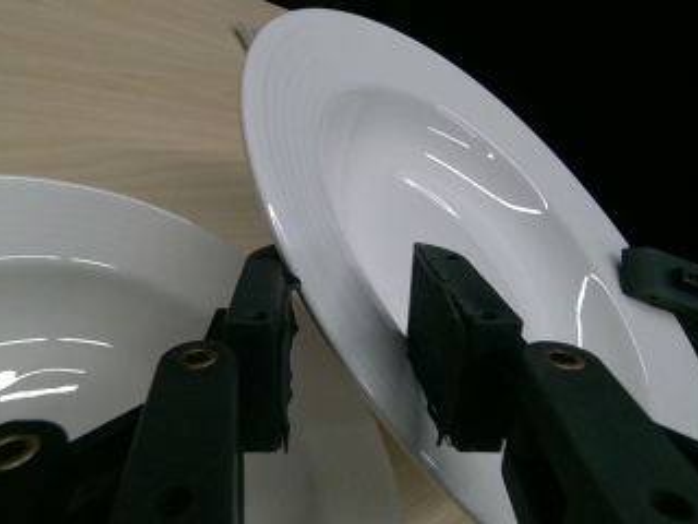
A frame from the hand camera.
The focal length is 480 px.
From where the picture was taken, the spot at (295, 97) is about 13.4 cm away.
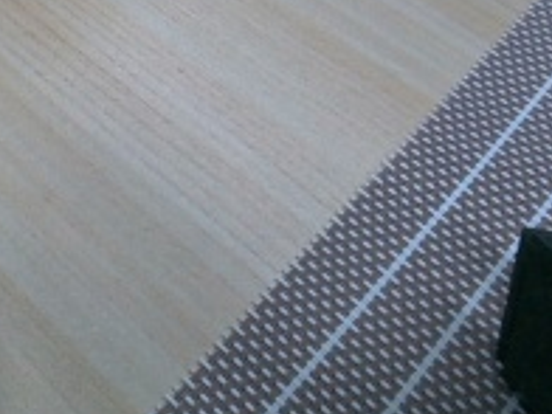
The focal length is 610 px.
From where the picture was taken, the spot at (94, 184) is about 10.6 cm away.
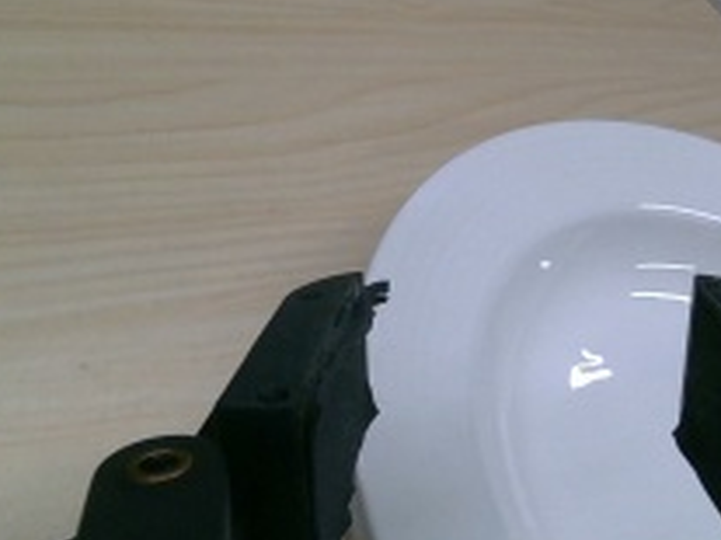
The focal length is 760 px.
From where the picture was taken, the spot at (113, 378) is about 18.7 cm away.
